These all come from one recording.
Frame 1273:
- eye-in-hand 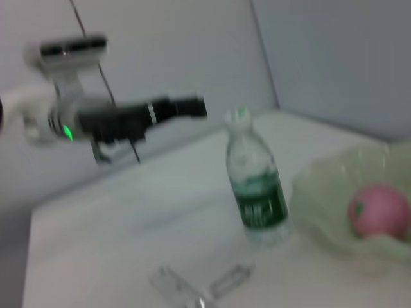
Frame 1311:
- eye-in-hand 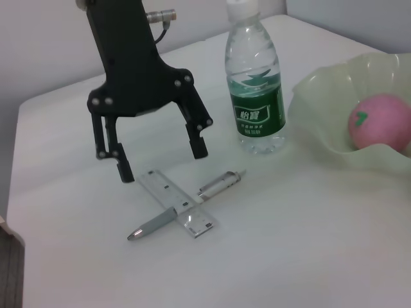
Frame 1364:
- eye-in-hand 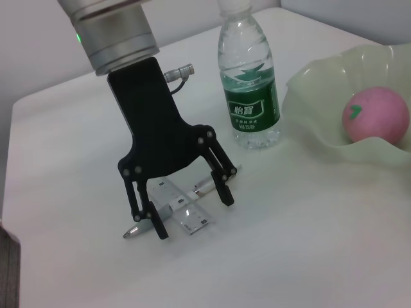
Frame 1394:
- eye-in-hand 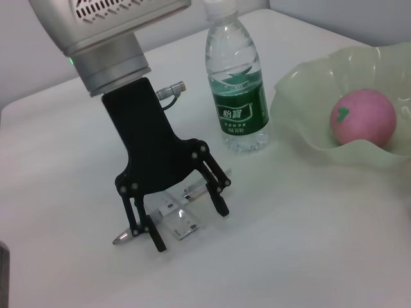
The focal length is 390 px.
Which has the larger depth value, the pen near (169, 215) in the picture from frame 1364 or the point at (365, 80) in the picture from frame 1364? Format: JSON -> {"value": "point at (365, 80) in the picture from frame 1364"}
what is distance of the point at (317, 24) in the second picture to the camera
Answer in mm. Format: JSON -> {"value_mm": 780}
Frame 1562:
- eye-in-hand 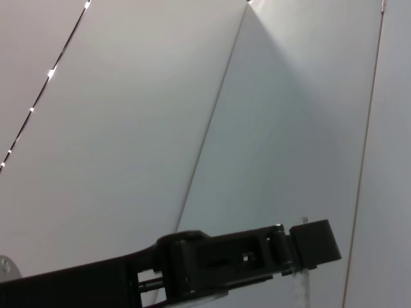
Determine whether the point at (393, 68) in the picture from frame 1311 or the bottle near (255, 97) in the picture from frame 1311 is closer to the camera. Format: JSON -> {"value": "bottle near (255, 97) in the picture from frame 1311"}
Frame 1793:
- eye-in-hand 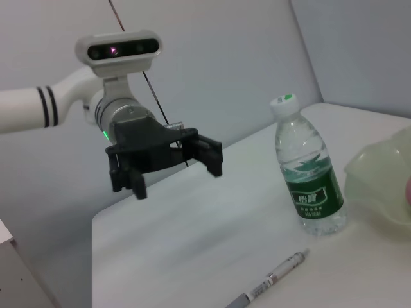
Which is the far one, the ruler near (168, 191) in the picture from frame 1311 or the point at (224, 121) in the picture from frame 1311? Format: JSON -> {"value": "point at (224, 121) in the picture from frame 1311"}
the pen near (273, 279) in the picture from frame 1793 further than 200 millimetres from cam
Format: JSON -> {"value": true}
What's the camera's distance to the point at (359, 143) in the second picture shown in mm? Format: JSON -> {"value_mm": 412}
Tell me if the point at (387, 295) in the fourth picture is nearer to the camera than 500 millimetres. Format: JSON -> {"value": true}
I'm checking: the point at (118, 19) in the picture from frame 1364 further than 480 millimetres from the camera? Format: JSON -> {"value": false}
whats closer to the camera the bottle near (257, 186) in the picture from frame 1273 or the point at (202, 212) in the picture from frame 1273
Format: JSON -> {"value": "bottle near (257, 186) in the picture from frame 1273"}
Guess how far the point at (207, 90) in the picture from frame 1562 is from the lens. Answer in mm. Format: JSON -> {"value_mm": 953}
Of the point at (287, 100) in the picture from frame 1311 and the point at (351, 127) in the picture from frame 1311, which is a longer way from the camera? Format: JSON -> {"value": "point at (287, 100) in the picture from frame 1311"}
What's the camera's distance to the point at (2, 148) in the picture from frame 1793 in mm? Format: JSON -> {"value_mm": 759}
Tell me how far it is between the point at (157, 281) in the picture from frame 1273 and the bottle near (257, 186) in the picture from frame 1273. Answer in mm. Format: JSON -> {"value_mm": 171}
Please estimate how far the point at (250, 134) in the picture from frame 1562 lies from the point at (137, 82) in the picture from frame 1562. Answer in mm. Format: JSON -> {"value_mm": 267}
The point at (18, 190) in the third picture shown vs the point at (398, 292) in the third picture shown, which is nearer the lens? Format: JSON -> {"value": "point at (398, 292) in the third picture shown"}
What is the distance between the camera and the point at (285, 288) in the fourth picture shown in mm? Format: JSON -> {"value_mm": 314}
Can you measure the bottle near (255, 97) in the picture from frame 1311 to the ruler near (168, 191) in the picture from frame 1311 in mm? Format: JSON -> {"value_mm": 145}
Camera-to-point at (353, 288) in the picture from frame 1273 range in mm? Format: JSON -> {"value_mm": 389}
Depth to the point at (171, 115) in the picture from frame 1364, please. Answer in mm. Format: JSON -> {"value_mm": 315}
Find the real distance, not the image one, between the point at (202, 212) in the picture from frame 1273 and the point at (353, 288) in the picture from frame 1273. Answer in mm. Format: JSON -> {"value_mm": 265}
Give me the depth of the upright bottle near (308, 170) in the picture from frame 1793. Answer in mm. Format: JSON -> {"value_mm": 449}
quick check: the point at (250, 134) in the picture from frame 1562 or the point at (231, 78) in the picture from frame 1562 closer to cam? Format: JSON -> {"value": "point at (250, 134) in the picture from frame 1562"}
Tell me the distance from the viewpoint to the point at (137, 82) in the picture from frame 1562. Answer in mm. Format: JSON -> {"value_mm": 838}
